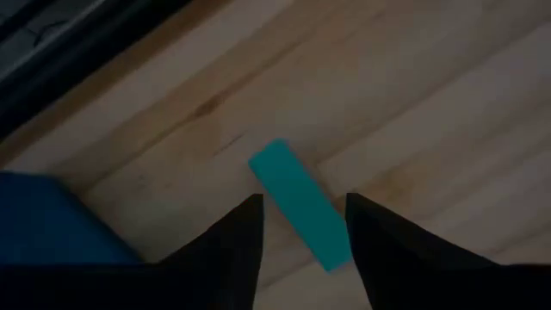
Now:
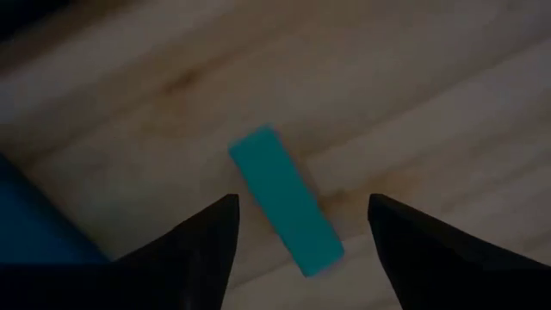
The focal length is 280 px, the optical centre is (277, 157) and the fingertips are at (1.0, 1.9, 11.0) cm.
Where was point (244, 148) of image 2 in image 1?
[261, 159]
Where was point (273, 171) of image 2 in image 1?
[289, 178]
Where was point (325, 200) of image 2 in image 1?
[339, 201]
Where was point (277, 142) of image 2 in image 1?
[290, 152]
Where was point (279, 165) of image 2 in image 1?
[293, 172]
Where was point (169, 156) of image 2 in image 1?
[199, 173]
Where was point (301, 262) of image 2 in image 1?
[322, 258]
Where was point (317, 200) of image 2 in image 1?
[331, 201]
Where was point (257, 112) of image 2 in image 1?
[272, 127]
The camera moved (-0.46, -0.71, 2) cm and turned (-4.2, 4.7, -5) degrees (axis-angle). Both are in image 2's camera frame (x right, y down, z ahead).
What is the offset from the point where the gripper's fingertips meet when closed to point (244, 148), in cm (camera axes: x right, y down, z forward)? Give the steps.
In image 1: (261, 159)
Lens distortion: small
Without the rotation = (261, 159) rotated by (4.2, -4.7, 5) degrees = (239, 136)
Parallax in y = 136 - 148 = -12 px
Pixels from centre = 136 - 157 = -21 px
Depth = (focal length * move down - pixels from centre * move ahead) / parallax = (280 * (-0.71) - (-21) * 2) / (-12) = (-198.8 - (-42)) / (-12) = -156.8 / (-12) = 13.1 cm
Right of the camera = (x - centre x) * depth / focal length = (244 - 277) * 13.1 / 280 = -1.5 cm
Down from the camera = (y - centre y) * depth / focal length = (148 - 157) * 13.1 / 280 = -0.4 cm
Offset = (right, down, depth) - fingertips = (-1.5, -0.4, 13.1) - (1.0, 1.9, 11.0) = (-2.5, -2.3, 2.1) cm
Between the fingers? no
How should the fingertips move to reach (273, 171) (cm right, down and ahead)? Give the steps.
In image 1: (289, 178)
Lens distortion: small
Without the rotation = (289, 178) rotated by (4.2, -4.7, 5) degrees = (265, 157)
Parallax in y = 157 - 171 = -14 px
Pixels from centre = 157 - 157 = 0 px
Depth = (focal length * move down - pixels from centre * move ahead) / parallax = (280 * (-0.71) - 0 * 2) / (-14) = (-198.8 - 0) / (-14) = -198.8 / (-14) = 14.2 cm
Right of the camera = (x - centre x) * depth / focal length = (273 - 277) * 14.2 / 280 = -0.2 cm
Down from the camera = (y - centre y) * depth / focal length = (171 - 157) * 14.2 / 280 = 0.7 cm
Offset = (right, down, depth) - fingertips = (-0.2, 0.7, 14.2) - (1.0, 1.9, 11.0) = (-1.2, -1.2, 3.2) cm
Between the fingers? no
